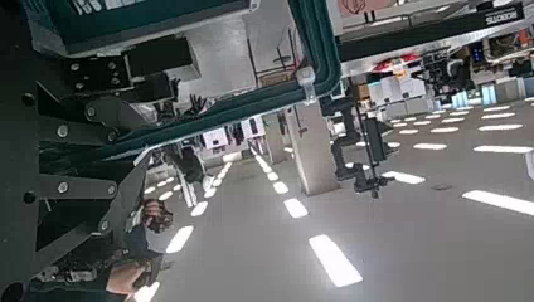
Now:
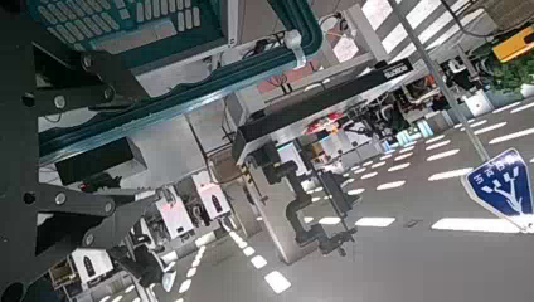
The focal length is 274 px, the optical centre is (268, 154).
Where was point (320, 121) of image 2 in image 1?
[392, 61]
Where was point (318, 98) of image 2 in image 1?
[399, 34]
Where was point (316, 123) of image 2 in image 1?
[387, 63]
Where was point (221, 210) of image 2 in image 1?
[256, 133]
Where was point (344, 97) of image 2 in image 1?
[429, 39]
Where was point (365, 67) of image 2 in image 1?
[463, 7]
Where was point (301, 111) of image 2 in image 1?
[377, 45]
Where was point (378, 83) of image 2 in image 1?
[474, 29]
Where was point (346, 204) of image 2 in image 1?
[382, 154]
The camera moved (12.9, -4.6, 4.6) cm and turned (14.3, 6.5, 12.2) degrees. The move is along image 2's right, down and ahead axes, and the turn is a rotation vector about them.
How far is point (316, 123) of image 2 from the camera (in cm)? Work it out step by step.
Same point in image 1: (387, 63)
Lens distortion: small
With the camera's turn undone = (387, 63) rotated by (-14.3, -6.5, -12.2) degrees = (334, 119)
Parallax in x = 334 - 316 = 18 px
Pixels from centre = 334 - 268 = 66 px
Depth = (focal length · move right - pixels from centre · move ahead) / parallax = (274 · 12.9 - 66 · 4.6) / 18 = (3534.6 - 303.6) / 18 = 3231 / 18 = 179.5 cm
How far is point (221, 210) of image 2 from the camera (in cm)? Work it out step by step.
Same point in image 1: (256, 133)
Lens distortion: small
With the camera's turn undone = (256, 133) rotated by (-14.3, -6.5, -12.2) degrees = (227, 208)
Parallax in x = 227 - 221 = 6 px, too small to triangulate
Depth by eye ≈ 608.8 cm
